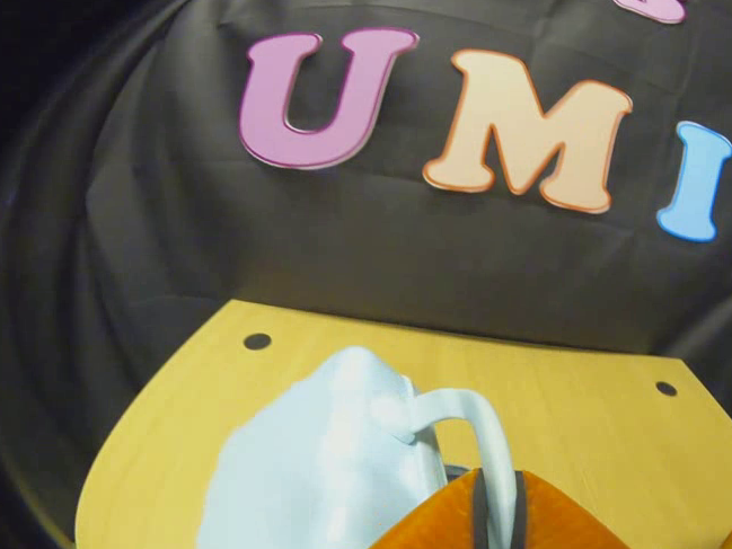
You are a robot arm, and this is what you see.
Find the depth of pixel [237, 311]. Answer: Roughly 0.76 metres.
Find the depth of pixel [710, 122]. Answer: Roughly 0.41 metres.
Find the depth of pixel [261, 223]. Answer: Roughly 0.68 metres.
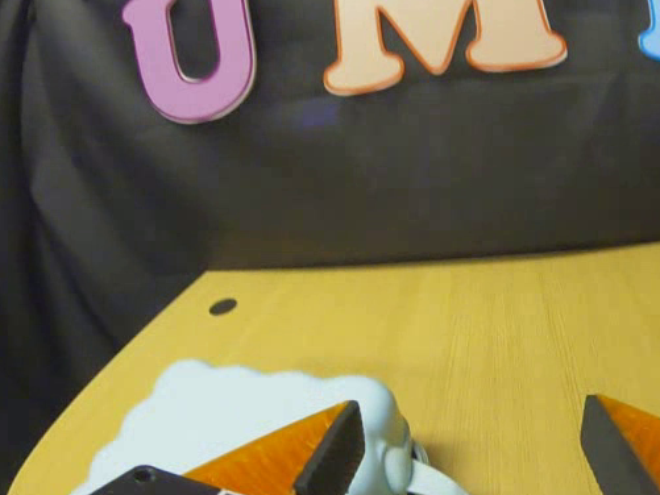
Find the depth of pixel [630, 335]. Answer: Roughly 0.40 metres.
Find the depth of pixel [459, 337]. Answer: Roughly 0.50 metres.
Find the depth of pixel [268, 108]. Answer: Roughly 0.63 metres.
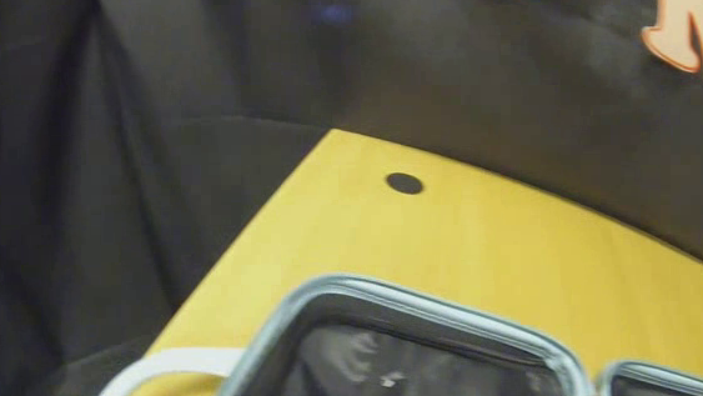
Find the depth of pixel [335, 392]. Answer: Roughly 0.21 metres.
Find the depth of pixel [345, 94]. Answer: Roughly 0.61 metres.
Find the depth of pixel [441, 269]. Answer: Roughly 0.40 metres.
